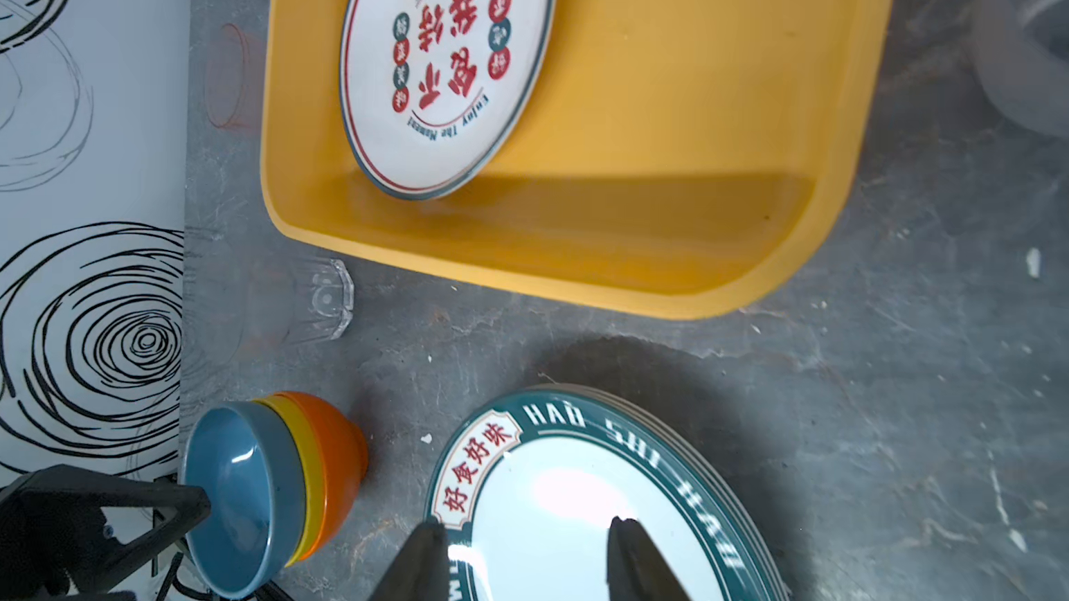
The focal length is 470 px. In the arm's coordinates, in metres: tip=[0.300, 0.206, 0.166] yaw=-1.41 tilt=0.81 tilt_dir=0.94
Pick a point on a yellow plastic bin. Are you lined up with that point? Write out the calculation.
Yellow plastic bin: pixel (661, 190)
Where the gripper would land if lowered straight down: (714, 410)
Error right in the image ≈ -0.020 m
Error up in the image ≈ 0.100 m
Image right, in the arm's axes = (cos(yaw), sin(yaw)) = (cos(-1.41), sin(-1.41)) = (0.160, -0.987)
Image up, in the arm's axes = (-sin(yaw), cos(yaw)) = (0.987, 0.160)
Move = error right * image right + error up * image up = -0.020 * (0.160, -0.987) + 0.100 * (0.987, 0.160) = (0.096, 0.036) m
Target = tip + move = (0.300, 0.206) + (0.096, 0.036) = (0.396, 0.242) m
Length of the move = sqrt(0.096^2 + 0.036^2) = 0.103 m
Lined up (within 0.02 m)? 0.103 >= 0.02, so no
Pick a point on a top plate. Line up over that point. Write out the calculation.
Top plate: pixel (449, 12)
Where the gripper would land if lowered straight down: (714, 410)
Error right in the image ≈ -0.150 m
Error up in the image ≈ 0.225 m
Image right, in the arm's axes = (cos(yaw), sin(yaw)) = (cos(-1.41), sin(-1.41)) = (0.160, -0.987)
Image up, in the arm's axes = (-sin(yaw), cos(yaw)) = (0.987, 0.160)
Move = error right * image right + error up * image up = -0.150 * (0.160, -0.987) + 0.225 * (0.987, 0.160) = (0.198, 0.184) m
Target = tip + move = (0.300, 0.206) + (0.198, 0.184) = (0.498, 0.390) m
Length of the move = sqrt(0.198^2 + 0.184^2) = 0.270 m
Already lined up (within 0.02 m)? 0.270 >= 0.02, so no
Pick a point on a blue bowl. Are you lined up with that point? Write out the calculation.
Blue bowl: pixel (241, 456)
Where the gripper would land if lowered straight down: (714, 410)
Error right in the image ≈ -0.312 m
Error up in the image ≈ -0.054 m
Image right, in the arm's axes = (cos(yaw), sin(yaw)) = (cos(-1.41), sin(-1.41)) = (0.160, -0.987)
Image up, in the arm's axes = (-sin(yaw), cos(yaw)) = (0.987, 0.160)
Move = error right * image right + error up * image up = -0.312 * (0.160, -0.987) + (-0.054) * (0.987, 0.160) = (-0.103, 0.299) m
Target = tip + move = (0.300, 0.206) + (-0.103, 0.299) = (0.197, 0.505) m
Length of the move = sqrt((-0.103)^2 + 0.299^2) = 0.316 m
Lined up (within 0.02 m)? 0.316 >= 0.02, so no
